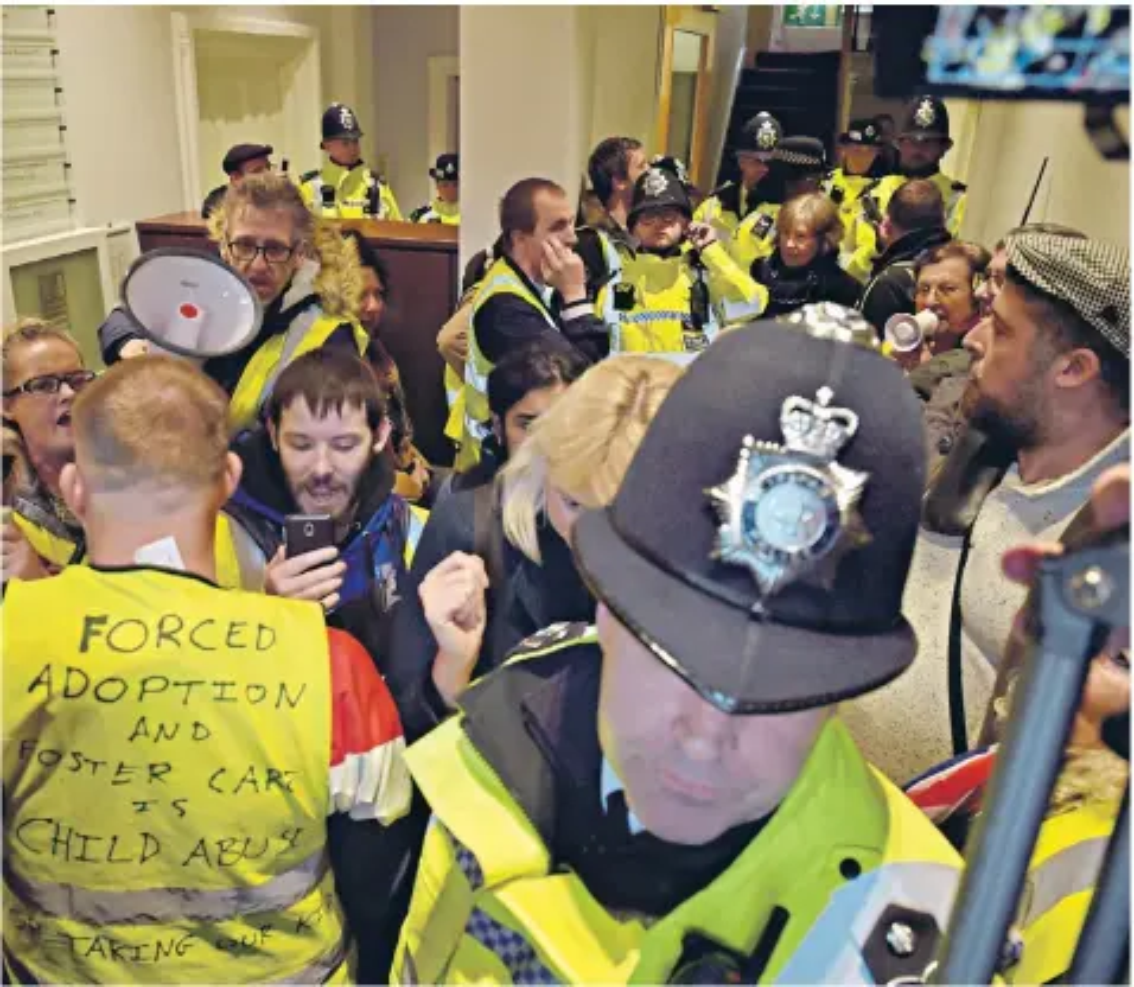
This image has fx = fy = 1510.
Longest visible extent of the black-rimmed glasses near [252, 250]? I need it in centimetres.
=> Around 11 cm long.
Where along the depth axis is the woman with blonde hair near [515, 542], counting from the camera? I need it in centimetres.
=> Roughly 193 cm from the viewpoint.
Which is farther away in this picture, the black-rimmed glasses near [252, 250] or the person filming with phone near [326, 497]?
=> It would be the black-rimmed glasses.
